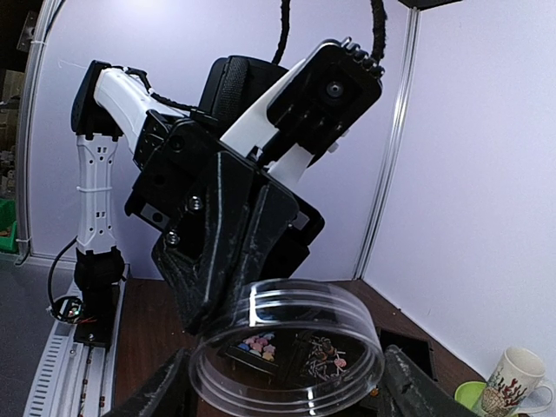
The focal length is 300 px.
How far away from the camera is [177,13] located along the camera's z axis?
1.835 feet

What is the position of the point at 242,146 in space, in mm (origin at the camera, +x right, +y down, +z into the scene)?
(-21, -33, 157)

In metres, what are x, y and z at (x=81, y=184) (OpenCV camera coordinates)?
(-0.327, -0.035, 0.403)

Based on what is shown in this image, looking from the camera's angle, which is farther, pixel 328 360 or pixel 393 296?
pixel 393 296

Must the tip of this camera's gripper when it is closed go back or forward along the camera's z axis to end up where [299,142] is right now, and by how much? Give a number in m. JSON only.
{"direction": "forward", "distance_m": 0.052}

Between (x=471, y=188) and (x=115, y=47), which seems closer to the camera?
(x=115, y=47)

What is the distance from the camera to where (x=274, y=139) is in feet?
0.490

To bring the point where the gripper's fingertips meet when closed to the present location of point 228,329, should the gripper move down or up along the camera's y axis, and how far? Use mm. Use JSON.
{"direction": "up", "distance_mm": 20}

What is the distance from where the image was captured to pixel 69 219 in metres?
0.591

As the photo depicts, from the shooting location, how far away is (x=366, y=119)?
832 millimetres

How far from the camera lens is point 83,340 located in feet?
1.268

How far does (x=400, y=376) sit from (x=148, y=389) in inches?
2.74

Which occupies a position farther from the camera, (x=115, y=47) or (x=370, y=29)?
(x=370, y=29)

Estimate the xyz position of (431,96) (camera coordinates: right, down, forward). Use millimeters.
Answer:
(440, -323, 753)

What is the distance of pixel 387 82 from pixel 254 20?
1.467 feet

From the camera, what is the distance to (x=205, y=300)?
80mm

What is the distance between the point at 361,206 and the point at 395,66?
468 mm

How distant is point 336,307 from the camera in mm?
78

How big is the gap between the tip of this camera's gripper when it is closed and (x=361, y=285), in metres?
0.849

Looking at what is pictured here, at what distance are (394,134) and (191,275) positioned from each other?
0.895 meters

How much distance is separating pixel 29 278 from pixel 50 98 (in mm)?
414

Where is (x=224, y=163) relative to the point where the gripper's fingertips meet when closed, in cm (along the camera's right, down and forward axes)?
(-2.7, -7.3, 3.4)

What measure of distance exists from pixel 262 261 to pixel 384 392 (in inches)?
2.47

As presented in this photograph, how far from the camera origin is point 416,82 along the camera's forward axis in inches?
31.79

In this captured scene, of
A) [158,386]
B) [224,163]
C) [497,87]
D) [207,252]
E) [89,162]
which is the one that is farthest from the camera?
[497,87]

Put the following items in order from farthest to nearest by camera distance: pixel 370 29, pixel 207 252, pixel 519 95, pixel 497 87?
pixel 370 29, pixel 497 87, pixel 519 95, pixel 207 252

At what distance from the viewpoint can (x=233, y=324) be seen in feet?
0.251
